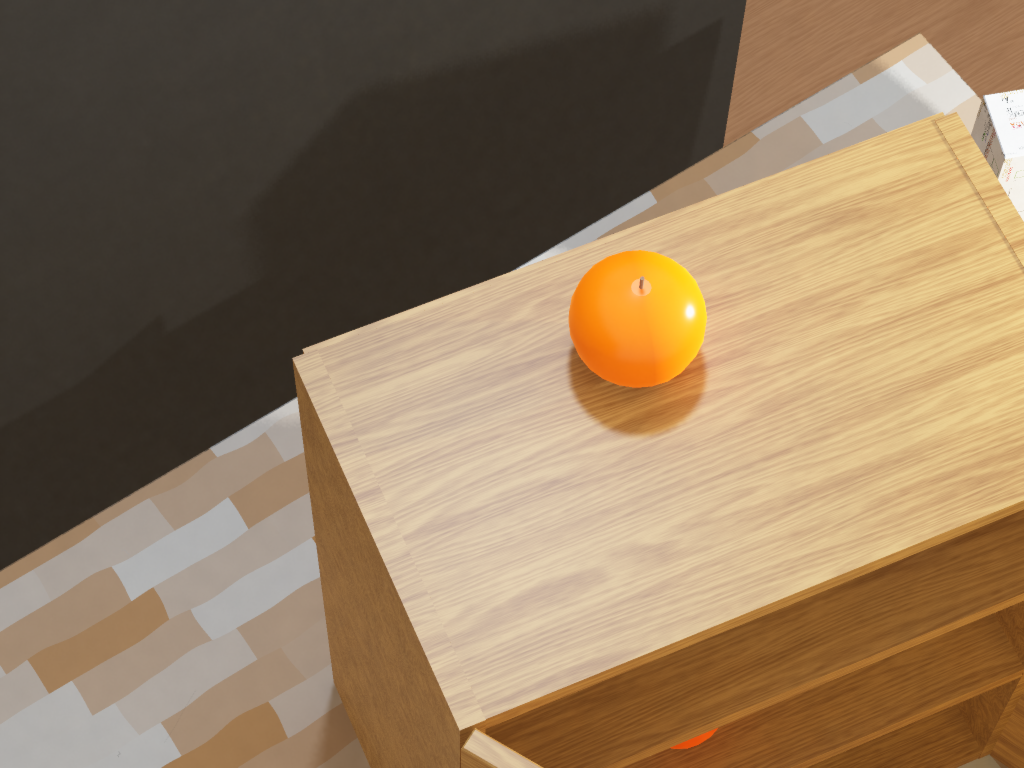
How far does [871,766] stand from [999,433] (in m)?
0.504

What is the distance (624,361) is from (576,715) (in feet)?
0.834

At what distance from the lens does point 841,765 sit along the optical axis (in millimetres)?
1915

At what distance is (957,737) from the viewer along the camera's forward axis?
1.927 m

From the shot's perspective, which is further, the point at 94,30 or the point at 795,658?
the point at 94,30

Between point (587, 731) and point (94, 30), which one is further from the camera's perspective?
point (94, 30)

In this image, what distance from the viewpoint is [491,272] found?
8.740 feet

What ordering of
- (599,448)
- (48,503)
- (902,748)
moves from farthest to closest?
(48,503) > (902,748) > (599,448)

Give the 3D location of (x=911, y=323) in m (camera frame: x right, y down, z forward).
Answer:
(0.234, -0.035, 1.514)

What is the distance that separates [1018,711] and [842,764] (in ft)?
0.474

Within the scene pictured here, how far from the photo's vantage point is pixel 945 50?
3143 millimetres

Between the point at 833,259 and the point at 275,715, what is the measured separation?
63.9 centimetres

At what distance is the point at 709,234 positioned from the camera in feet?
5.052

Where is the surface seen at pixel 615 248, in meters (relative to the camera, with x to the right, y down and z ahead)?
(0.061, -0.080, 1.535)

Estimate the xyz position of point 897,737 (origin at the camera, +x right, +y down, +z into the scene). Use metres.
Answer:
(0.287, 0.264, 1.926)

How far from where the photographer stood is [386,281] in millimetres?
2538

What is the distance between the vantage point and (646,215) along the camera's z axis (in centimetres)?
215.2

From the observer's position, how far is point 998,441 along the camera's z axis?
4.852 ft

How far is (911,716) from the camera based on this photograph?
1.756 m

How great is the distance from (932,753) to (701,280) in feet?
1.825

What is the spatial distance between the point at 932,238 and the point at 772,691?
29.3 centimetres

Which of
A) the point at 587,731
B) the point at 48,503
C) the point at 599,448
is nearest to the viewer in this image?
the point at 599,448
